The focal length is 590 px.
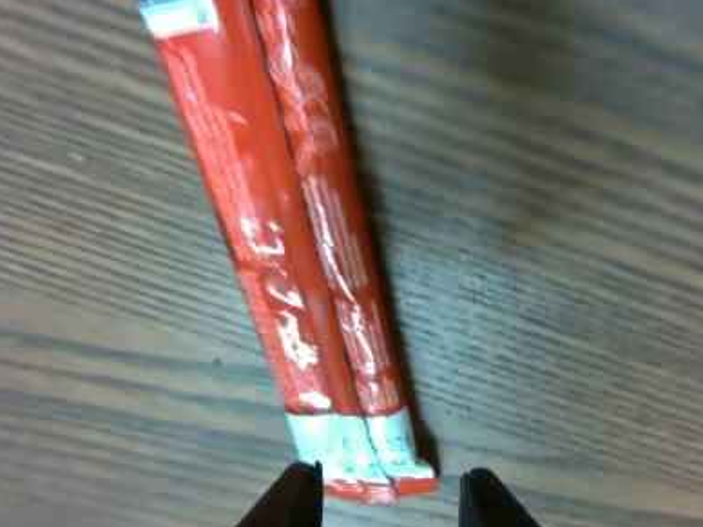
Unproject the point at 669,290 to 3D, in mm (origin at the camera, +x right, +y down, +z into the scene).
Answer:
(63, 5, 111)

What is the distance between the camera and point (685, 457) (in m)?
0.129

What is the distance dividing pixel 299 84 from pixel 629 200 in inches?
2.46

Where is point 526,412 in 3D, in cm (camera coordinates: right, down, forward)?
(4.1, 3.4, 13.3)

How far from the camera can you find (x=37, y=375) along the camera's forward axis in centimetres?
16.1

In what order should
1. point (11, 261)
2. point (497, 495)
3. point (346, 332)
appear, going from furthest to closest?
point (11, 261)
point (346, 332)
point (497, 495)

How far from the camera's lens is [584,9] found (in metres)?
0.092

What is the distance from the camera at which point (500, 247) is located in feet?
0.375

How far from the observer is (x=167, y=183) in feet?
0.407

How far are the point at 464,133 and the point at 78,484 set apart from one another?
15.7 cm

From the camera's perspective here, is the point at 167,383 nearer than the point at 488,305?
No

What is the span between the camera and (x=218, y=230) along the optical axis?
127mm

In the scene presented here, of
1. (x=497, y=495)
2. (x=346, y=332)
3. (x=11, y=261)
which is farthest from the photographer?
(x=11, y=261)

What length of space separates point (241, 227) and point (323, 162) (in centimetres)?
2.0

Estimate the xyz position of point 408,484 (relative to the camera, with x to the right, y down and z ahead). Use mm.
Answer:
(14, 55, 144)

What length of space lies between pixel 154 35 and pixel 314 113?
2.9 centimetres

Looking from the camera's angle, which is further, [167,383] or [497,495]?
[167,383]

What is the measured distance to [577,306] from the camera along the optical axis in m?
0.117

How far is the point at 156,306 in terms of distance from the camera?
0.461 feet

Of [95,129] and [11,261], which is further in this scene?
[11,261]

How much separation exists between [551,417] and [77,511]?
0.494 ft

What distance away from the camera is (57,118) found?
0.122m

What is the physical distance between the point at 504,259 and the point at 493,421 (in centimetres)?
4.3
